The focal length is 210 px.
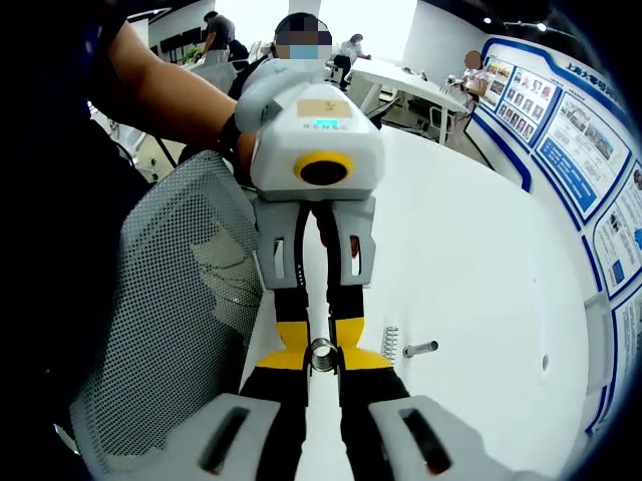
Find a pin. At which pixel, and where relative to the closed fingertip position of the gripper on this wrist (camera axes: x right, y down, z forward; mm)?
[419,349], offset (100, 51, 72)

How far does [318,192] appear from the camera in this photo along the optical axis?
0.409 ft

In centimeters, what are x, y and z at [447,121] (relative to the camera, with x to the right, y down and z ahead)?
(130.3, -133.3, 167.3)

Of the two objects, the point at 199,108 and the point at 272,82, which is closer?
the point at 272,82

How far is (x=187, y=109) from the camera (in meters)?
0.15

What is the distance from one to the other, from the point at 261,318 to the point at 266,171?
7.41 inches

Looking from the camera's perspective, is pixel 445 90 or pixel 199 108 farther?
pixel 445 90

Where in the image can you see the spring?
(321,354)

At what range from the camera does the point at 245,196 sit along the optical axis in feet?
0.76

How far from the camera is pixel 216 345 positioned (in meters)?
0.20

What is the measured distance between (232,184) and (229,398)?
0.21 m

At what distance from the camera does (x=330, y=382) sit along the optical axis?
0.664 feet

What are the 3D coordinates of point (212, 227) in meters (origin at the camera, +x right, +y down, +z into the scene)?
(-0.120, -0.021, 0.202)

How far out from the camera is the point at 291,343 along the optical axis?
0.413 ft

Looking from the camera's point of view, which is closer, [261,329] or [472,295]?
[261,329]

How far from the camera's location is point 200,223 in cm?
18.7

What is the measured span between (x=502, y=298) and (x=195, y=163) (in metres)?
0.51

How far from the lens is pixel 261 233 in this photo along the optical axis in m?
0.13

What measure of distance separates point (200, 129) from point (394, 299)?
316mm
